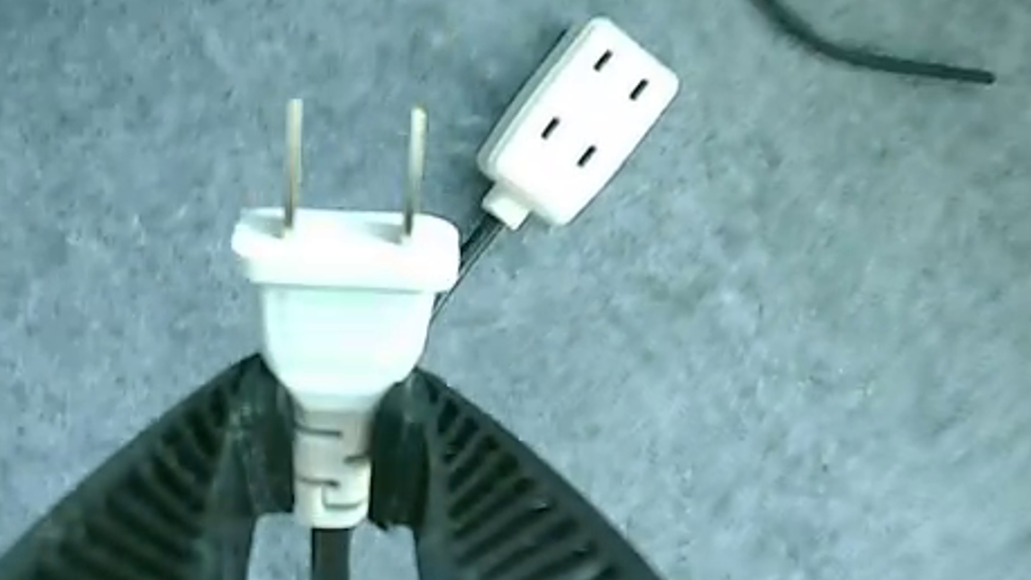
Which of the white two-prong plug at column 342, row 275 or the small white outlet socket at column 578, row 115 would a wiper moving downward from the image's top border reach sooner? the small white outlet socket
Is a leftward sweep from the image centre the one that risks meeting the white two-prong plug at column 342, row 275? yes
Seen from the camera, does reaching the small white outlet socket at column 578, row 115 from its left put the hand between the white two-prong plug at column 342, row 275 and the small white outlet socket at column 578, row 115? yes
